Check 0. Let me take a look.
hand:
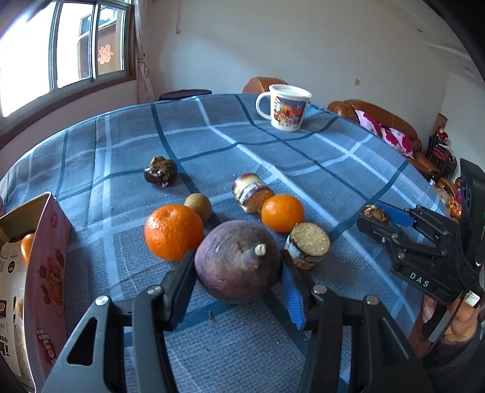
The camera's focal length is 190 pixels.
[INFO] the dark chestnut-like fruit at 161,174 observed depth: 19.6 cm
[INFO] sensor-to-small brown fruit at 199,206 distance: 16.2 cm
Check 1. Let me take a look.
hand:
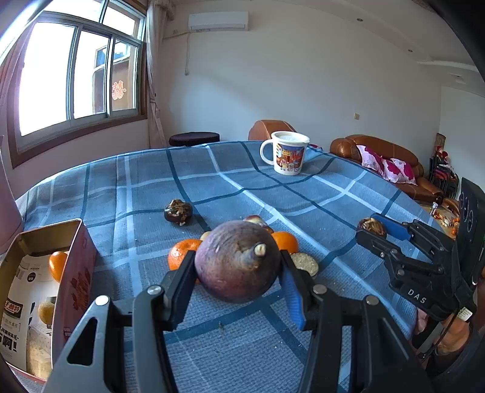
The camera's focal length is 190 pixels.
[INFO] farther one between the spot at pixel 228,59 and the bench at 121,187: the spot at pixel 228,59
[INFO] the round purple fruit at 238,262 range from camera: 8.8 cm
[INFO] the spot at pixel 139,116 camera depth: 177.4 cm
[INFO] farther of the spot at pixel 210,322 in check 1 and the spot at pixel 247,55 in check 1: the spot at pixel 247,55 in check 1
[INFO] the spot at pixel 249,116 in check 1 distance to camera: 226.3 cm
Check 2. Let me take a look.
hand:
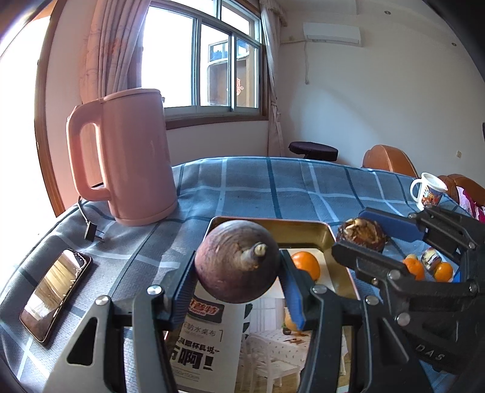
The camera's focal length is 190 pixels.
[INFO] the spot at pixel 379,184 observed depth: 39.4 cm
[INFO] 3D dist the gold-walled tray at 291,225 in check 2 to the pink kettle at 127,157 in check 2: 26.1 cm
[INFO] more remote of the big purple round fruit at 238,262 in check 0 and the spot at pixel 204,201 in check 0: the spot at pixel 204,201 in check 0
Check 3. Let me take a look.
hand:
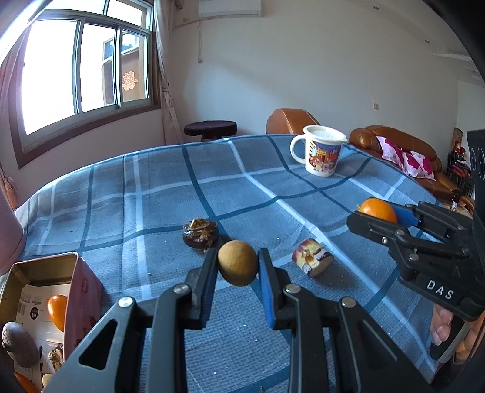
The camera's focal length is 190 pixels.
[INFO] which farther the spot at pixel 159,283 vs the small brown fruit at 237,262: the spot at pixel 159,283
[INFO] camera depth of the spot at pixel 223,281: 17.2 cm
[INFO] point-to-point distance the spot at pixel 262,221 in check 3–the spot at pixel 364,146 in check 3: 240.4 cm
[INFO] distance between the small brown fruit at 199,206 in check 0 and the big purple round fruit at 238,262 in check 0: 8.5 cm
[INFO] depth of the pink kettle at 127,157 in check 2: 24.7 cm
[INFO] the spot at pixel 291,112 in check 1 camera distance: 220.7 cm
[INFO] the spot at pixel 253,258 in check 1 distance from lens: 8.6 cm
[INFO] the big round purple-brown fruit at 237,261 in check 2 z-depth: 8.8 cm
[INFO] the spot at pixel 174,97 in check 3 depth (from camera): 210.0 cm
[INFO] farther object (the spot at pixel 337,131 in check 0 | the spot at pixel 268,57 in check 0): the spot at pixel 268,57 in check 0
